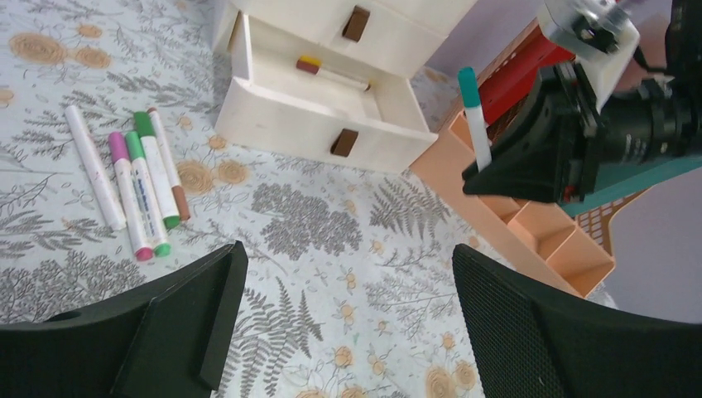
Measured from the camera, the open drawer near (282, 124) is 37.6 cm away.
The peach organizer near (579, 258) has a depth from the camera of 54.4 cm.
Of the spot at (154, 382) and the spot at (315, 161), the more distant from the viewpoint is the spot at (315, 161).
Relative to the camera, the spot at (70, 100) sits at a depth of 31.8 cm.
